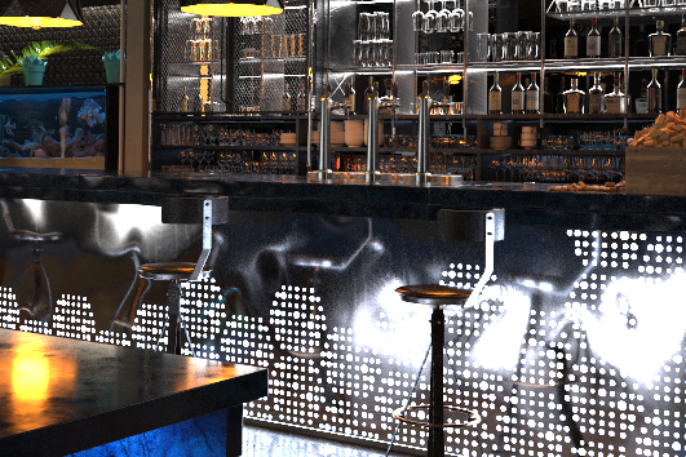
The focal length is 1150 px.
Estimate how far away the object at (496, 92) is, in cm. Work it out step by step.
Edge pixels: (495, 74), (495, 114)
Physical span: about 28.7 cm
Span in the image = 114 - 74 = 40 px
Depth = focal length * physical span / span in the image = 1150 * 28.7 / 40 = 825.1 cm
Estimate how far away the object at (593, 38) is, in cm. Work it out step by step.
Edge pixels: (594, 17), (594, 59)
Physical span: about 28.4 cm
Span in the image = 59 - 17 = 42 px
Depth = focal length * physical span / span in the image = 1150 * 28.4 / 42 = 777.6 cm
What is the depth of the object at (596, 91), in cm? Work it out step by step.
Edge pixels: (595, 73), (596, 115)
Physical span: about 27.6 cm
Span in the image = sqrt((596 - 595)^2 + (115 - 73)^2) = 42 px
Depth = focal length * physical span / span in the image = 1150 * 27.6 / 42 = 755.7 cm
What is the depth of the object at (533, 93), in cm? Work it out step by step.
Edge pixels: (532, 73), (532, 113)
Physical span: about 27.8 cm
Span in the image = 113 - 73 = 40 px
Depth = focal length * physical span / span in the image = 1150 * 27.8 / 40 = 799.2 cm
